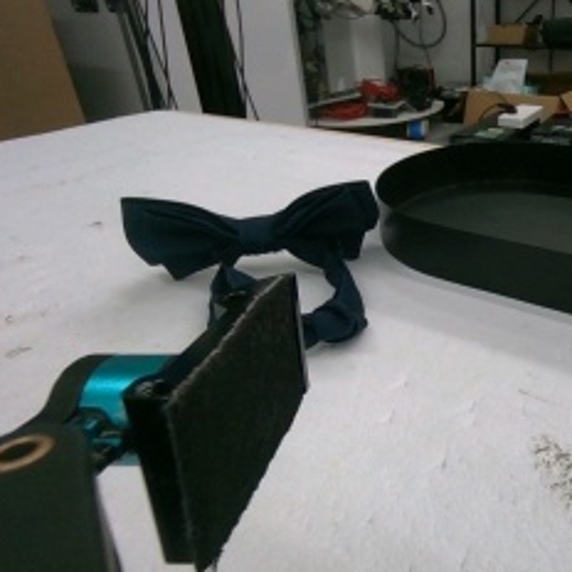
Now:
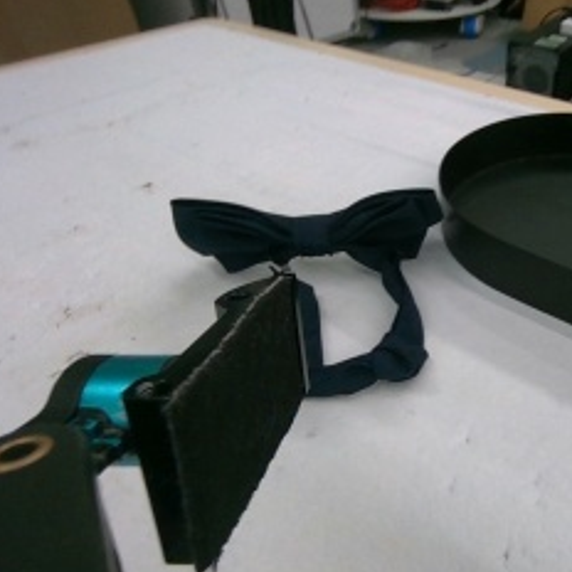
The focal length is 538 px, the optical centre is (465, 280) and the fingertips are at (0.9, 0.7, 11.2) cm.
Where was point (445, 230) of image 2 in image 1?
[382, 234]
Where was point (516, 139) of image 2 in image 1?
[448, 166]
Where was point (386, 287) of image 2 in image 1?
[328, 278]
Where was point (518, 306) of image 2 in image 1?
[453, 286]
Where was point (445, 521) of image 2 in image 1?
[384, 444]
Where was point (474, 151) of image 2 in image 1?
[410, 173]
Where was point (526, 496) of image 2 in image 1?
[462, 419]
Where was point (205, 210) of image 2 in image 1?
[155, 207]
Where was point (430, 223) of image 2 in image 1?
[367, 222]
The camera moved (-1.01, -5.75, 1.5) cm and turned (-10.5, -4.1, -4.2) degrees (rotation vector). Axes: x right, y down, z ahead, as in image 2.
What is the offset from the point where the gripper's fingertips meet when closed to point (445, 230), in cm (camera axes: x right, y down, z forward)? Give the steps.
Match in image 1: (382, 234)
Lens distortion: small
With the camera's turn undone = (382, 234) rotated by (10.5, 4.1, 4.2) degrees = (426, 128)
Disparity in y = 128 − 230 = -102 px
Pixels from centre = 128 − 280 = -152 px
Depth = (focal length × move down − pixels from centre × move ahead) ÷ disparity = (538 × (-5.75) − (-152) × 1.5) ÷ (-102) = (-3093.5 − (-228)) ÷ (-102) = -2865.5 ÷ (-102) = 28.1 cm
Right of the camera = (x − centre x) × depth ÷ focal length = (445 − 465) × 28.1 ÷ 538 = -1.0 cm
Down from the camera = (y − centre y) × depth ÷ focal length = (230 − 280) × 28.1 ÷ 538 = -2.6 cm
Offset = (right, down, depth) − fingertips = (-1.0, -2.6, 28.1) − (0.9, 0.7, 11.2) = (-1.9, -3.3, 16.9) cm
Between the fingers? no
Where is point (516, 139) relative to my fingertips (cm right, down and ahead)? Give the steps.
Match in image 1: (448, 166)
Lens distortion: small
With the camera's turn undone = (448, 166) rotated by (10.5, 4.1, 4.2) degrees = (499, 58)
Disparity in y = 58 − 139 = -81 px
Pixels from centre = 58 − 280 = -222 px
Depth = (focal length × move down − pixels from centre × move ahead) ÷ disparity = (538 × (-5.75) − (-222) × 1.5) ÷ (-81) = (-3093.5 − (-333)) ÷ (-81) = -2760.5 ÷ (-81) = 34.1 cm
Right of the camera = (x − centre x) × depth ÷ focal length = (516 − 465) × 34.1 ÷ 538 = 3.2 cm
Down from the camera = (y − centre y) × depth ÷ focal length = (139 − 280) × 34.1 ÷ 538 = -8.9 cm
Offset = (right, down, depth) − fingertips = (3.2, -8.9, 34.1) − (0.9, 0.7, 11.2) = (2.3, -9.6, 22.9) cm
Between the fingers? no
